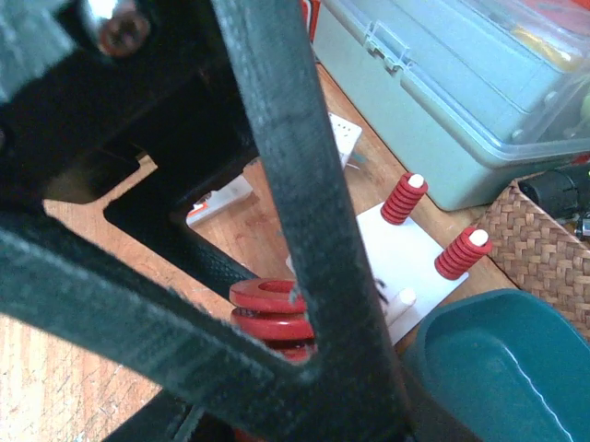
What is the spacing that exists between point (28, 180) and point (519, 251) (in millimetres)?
441

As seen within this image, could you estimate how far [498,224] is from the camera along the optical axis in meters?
0.397

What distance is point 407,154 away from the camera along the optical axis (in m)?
0.476

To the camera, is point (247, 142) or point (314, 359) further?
point (247, 142)

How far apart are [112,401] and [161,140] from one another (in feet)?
0.686

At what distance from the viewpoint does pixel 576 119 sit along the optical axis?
372mm

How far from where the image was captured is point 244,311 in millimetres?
85

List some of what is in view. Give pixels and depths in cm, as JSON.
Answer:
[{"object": "spring", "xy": [263, 322], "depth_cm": 7.8}, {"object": "bare post", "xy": [403, 296], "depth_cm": 26.2}, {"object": "white plate", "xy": [415, 248], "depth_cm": 38.0}]

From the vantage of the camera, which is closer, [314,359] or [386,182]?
[314,359]

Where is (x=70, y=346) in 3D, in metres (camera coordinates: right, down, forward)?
(-0.156, 0.090, 0.250)

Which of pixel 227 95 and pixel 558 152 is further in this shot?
pixel 558 152

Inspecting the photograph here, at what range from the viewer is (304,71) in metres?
0.046

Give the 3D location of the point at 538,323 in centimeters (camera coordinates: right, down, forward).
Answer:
(21.6, 9.2, 31.0)

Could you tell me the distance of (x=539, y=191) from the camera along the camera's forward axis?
36.2 centimetres

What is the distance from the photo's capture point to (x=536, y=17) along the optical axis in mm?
342

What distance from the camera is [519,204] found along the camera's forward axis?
0.376m

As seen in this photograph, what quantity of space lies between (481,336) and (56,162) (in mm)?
378

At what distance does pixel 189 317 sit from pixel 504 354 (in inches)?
14.69
